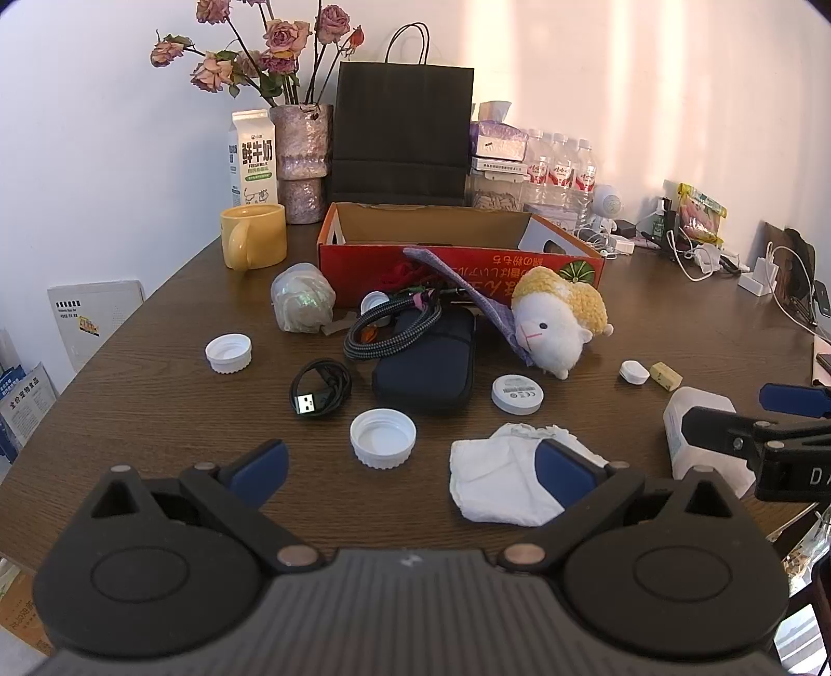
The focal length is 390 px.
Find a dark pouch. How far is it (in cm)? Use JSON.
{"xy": [431, 376], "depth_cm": 27.8}
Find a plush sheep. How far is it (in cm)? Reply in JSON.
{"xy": [558, 315], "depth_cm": 31.6}
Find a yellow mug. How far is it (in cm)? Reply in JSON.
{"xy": [252, 229], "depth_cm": 47.2}
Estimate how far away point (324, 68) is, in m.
0.637
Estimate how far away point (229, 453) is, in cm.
23.2
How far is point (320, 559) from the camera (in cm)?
5.8
